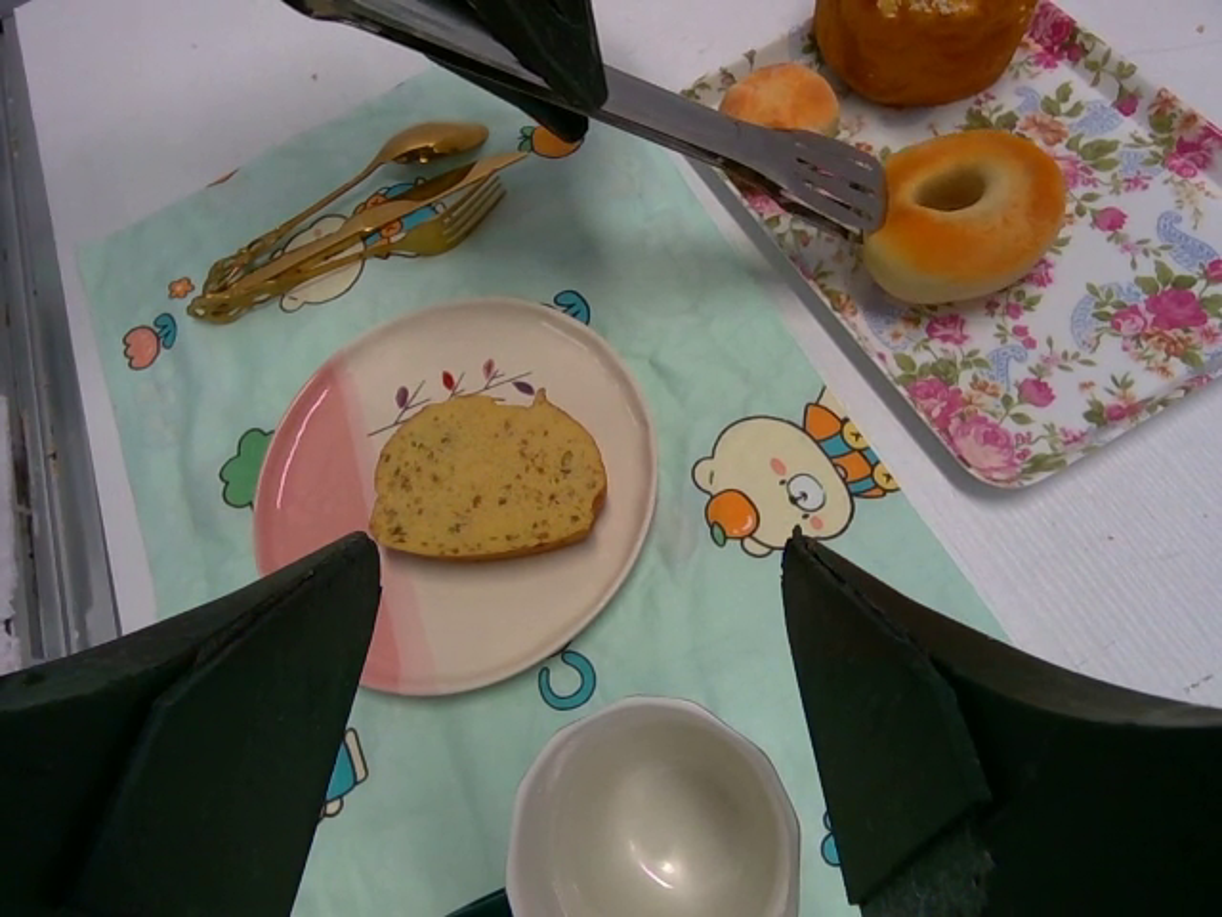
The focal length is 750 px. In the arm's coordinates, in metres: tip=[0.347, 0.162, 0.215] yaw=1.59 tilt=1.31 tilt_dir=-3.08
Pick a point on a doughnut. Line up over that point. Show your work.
Doughnut: at (961, 213)
Going straight down, the gripper lands at: (660, 690)
Error right in the image ~ 0.146 m
Error up in the image ~ 0.201 m
Image right, in the arm's axes = (cos(yaw), sin(yaw)) = (cos(1.59), sin(1.59)) = (-0.019, 1.000)
Image up, in the arm's axes = (-sin(yaw), cos(yaw)) = (-1.000, -0.019)
Move = error right * image right + error up * image up = 0.146 * (-0.019, 1.000) + 0.201 * (-1.000, -0.019) = (-0.204, 0.142) m
Target = tip + move = (0.347, 0.162) + (-0.204, 0.142) = (0.143, 0.304) m
Distance to move = sqrt((-0.204)**2 + 0.142**2) = 0.249 m
Lined up to begin with (within 0.02 m)? 0.249 >= 0.02, so no
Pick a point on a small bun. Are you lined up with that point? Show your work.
Small bun: at (774, 98)
Going straight down, the gripper lands at: (660, 690)
Error right in the image ~ 0.070 m
Error up in the image ~ 0.296 m
Image right, in the arm's axes = (cos(yaw), sin(yaw)) = (cos(1.59), sin(1.59)) = (-0.019, 1.000)
Image up, in the arm's axes = (-sin(yaw), cos(yaw)) = (-1.000, -0.019)
Move = error right * image right + error up * image up = 0.070 * (-0.019, 1.000) + 0.296 * (-1.000, -0.019) = (-0.297, 0.064) m
Target = tip + move = (0.347, 0.162) + (-0.297, 0.064) = (0.050, 0.226) m
Distance to move = sqrt((-0.297)**2 + 0.064**2) = 0.304 m
Lined up (within 0.02 m)? 0.304 >= 0.02, so no
